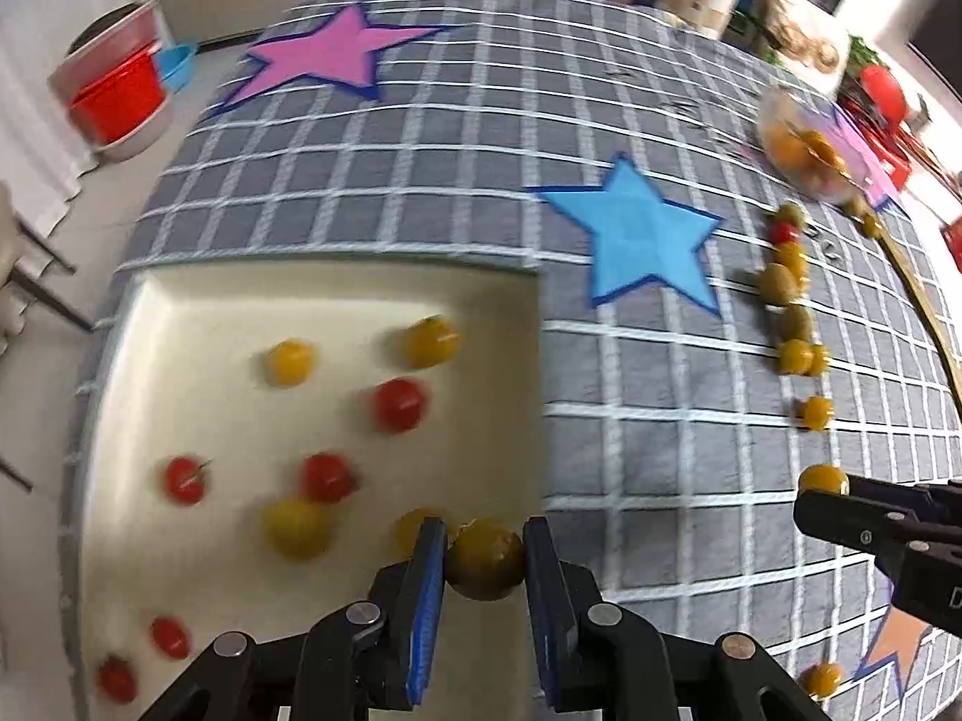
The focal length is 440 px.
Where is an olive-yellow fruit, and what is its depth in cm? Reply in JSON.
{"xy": [485, 559], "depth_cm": 10.3}
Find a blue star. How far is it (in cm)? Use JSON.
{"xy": [638, 235], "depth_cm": 23.0}
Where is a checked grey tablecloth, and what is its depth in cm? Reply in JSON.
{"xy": [624, 458], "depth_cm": 19.3}
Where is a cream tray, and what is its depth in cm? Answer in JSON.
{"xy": [126, 330], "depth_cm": 16.1}
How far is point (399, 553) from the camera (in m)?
0.172
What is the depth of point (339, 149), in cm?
23.3
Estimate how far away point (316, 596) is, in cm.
16.3
